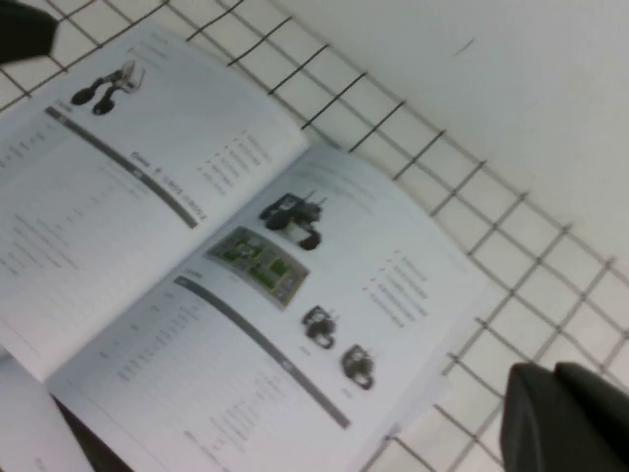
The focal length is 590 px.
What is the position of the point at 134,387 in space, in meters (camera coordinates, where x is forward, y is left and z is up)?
(0.400, 0.119, -0.093)

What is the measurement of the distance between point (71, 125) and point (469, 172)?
1.144 ft

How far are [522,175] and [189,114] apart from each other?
30.0 centimetres

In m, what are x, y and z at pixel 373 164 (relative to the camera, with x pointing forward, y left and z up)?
(0.536, -0.055, 0.076)

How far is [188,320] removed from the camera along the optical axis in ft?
1.395

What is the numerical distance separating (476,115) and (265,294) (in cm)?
25.0

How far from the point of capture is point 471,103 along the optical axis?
52.2 cm

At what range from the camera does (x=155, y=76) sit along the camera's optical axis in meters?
0.532

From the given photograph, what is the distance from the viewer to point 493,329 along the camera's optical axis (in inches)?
19.29

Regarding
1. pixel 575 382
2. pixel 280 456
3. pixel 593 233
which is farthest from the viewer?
pixel 593 233

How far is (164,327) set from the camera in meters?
0.423

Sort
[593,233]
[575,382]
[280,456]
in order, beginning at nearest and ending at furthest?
[575,382], [280,456], [593,233]

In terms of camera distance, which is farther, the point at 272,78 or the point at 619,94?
the point at 272,78

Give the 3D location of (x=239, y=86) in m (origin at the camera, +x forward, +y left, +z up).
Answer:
(0.539, 0.066, 0.147)

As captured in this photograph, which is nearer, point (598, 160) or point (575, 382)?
point (575, 382)

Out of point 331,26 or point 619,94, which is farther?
point 331,26

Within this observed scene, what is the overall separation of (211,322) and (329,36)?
0.319m

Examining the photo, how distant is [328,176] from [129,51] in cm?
21.6

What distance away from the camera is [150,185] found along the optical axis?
19.07 inches

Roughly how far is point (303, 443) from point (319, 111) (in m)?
0.301

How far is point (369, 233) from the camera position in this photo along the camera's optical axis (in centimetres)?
48.0

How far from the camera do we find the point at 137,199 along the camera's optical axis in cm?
47.8

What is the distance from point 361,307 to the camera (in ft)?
1.493
